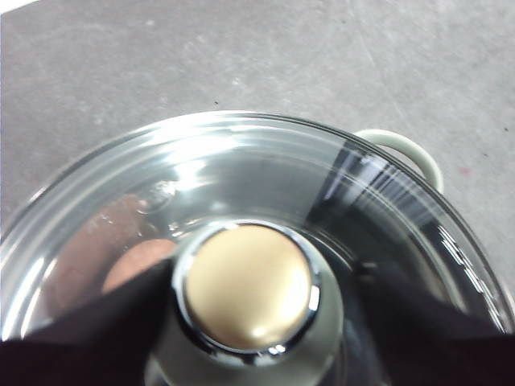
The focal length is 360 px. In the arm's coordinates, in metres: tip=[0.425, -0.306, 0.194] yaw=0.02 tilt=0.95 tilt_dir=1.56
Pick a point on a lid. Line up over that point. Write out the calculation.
Lid: at (185, 173)
Spot straight below the gripper: (263, 267)
Gap right in the image ≈ -0.044 m
Gap up in the image ≈ 0.081 m
Image right, in the arm's axes = (cos(yaw), sin(yaw)) = (cos(0.02), sin(0.02)) = (1.000, 0.020)
Image up, in the arm's axes = (-sin(yaw), cos(yaw)) = (-0.020, 1.000)
Move = gap right × image right + gap up × image up = -0.044 × (1.000, 0.020) + 0.081 × (-0.020, 1.000) = (-0.046, 0.080) m
Goal = tip + move = (0.425, -0.306) + (-0.046, 0.080) = (0.379, -0.226) m
Distance to move = √((-0.046)² + 0.080²) = 0.092 m
Lined up before the move (within 0.02 m)? 0.092 ≥ 0.02, so no
